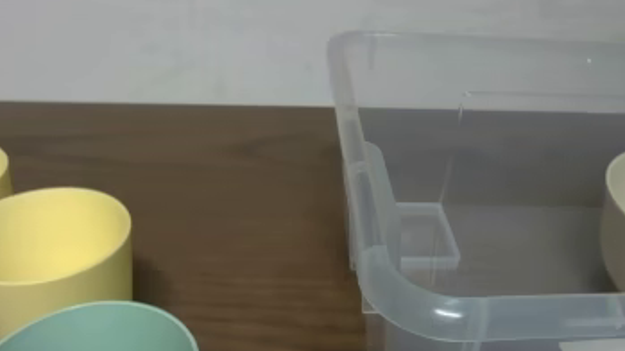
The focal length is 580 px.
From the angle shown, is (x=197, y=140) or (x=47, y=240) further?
(x=197, y=140)

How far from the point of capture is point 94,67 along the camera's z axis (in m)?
0.581

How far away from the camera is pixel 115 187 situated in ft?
1.506

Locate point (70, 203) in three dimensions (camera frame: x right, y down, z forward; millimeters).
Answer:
(-133, 16, 334)

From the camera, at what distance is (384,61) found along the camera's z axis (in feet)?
1.245

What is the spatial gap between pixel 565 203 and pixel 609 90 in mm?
93

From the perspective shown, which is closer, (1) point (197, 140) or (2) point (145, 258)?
(2) point (145, 258)

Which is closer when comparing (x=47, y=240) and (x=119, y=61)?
(x=47, y=240)

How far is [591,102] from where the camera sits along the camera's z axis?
0.397 m

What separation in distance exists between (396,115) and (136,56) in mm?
296

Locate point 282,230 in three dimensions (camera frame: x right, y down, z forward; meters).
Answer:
(-0.021, 0.039, 0.417)

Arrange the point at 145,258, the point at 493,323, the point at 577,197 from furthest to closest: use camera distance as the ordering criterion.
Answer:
the point at 577,197 → the point at 145,258 → the point at 493,323

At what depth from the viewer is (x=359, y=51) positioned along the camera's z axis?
1.230ft

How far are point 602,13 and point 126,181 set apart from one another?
466 millimetres

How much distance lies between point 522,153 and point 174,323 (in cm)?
28.4

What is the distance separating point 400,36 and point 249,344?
210mm

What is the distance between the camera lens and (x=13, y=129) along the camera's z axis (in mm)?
539

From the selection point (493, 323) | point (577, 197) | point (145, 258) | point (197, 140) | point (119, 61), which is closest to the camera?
point (493, 323)

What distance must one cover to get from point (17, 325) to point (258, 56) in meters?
0.361

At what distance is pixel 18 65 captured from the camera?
0.581 m

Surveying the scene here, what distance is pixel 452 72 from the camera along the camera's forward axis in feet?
1.261

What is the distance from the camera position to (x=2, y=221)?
31.8cm

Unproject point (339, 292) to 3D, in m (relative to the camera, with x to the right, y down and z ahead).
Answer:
(0.017, 0.073, 0.360)
